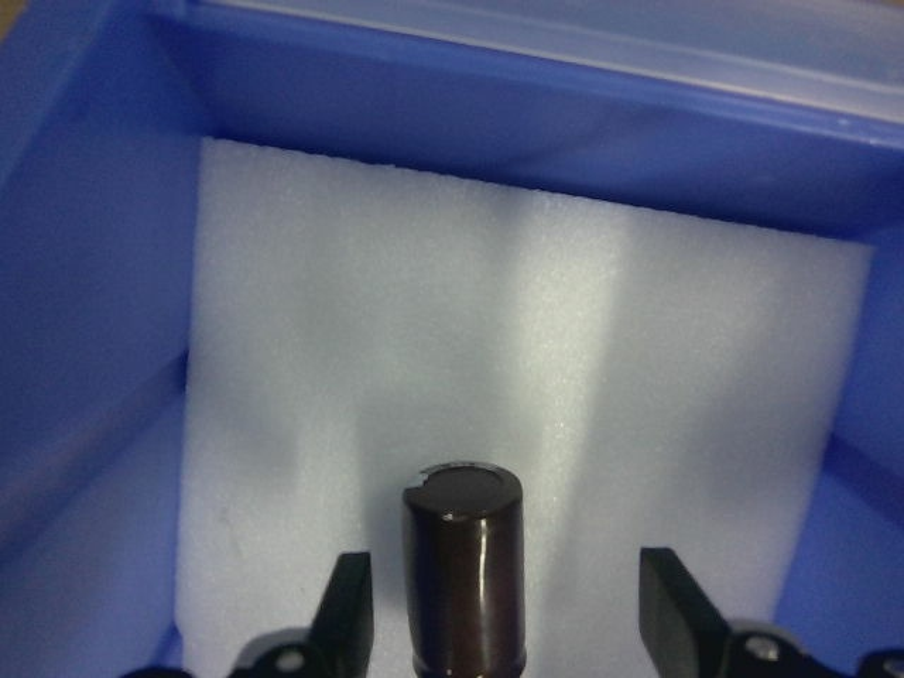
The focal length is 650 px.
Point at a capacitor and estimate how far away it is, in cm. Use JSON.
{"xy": [462, 523], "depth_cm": 15.7}
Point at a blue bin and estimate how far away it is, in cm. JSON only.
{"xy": [115, 88], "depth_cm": 11.8}
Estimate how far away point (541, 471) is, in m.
0.186
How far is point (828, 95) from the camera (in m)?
0.130
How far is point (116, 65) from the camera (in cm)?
11.7
